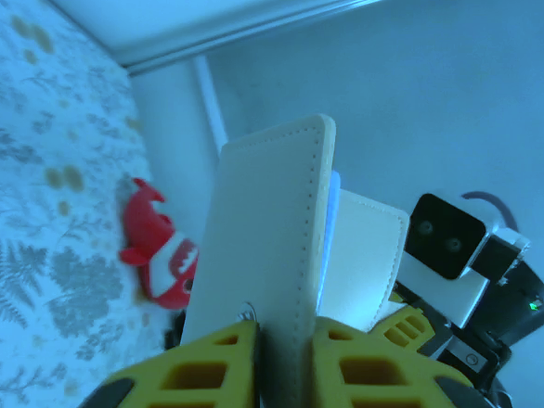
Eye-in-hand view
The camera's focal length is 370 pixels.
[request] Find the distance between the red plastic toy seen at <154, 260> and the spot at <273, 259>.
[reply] Approx. 0.515 m
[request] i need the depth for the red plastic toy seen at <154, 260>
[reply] Approx. 0.567 m
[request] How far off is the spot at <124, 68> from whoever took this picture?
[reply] Approx. 0.804 m
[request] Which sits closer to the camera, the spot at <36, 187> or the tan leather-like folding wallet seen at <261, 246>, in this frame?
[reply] The tan leather-like folding wallet seen at <261, 246>
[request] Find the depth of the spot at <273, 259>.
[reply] Approx. 0.091 m
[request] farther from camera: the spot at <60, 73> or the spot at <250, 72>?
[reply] The spot at <250, 72>
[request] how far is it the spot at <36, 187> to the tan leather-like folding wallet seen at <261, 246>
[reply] Approx. 0.417 m
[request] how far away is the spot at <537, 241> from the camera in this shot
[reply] Approx. 0.763 m
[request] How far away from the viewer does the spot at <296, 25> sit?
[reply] Approx. 0.800 m
